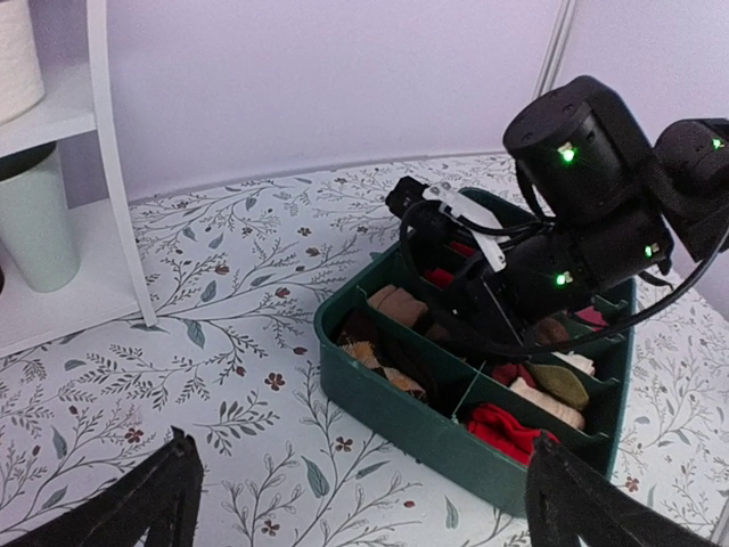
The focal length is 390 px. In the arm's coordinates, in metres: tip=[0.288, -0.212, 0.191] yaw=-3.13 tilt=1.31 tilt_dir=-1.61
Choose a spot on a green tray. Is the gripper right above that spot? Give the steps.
Green tray: pixel (428, 433)
Going straight down, the gripper lands: below the picture
Gap right in the picture ~ 0.067 m
Gap up in the picture ~ 0.073 m
Picture right, in the arm's axes = (cos(yaw), sin(yaw)) = (cos(-3.13), sin(-3.13)) = (-1.000, -0.012)
Picture up, in the arm's axes = (-sin(yaw), cos(yaw)) = (0.012, -1.000)
Move = gap right * picture right + gap up * picture up = 0.067 * (-1.000, -0.012) + 0.073 * (0.012, -1.000) = (-0.066, -0.074) m
Target = tip + move = (0.288, -0.212) + (-0.066, -0.074) = (0.222, -0.286) m
Length of the move = sqrt((-0.066)**2 + (-0.074)**2) = 0.099 m
Lined up (within 0.02 m)? 0.099 >= 0.02, so no
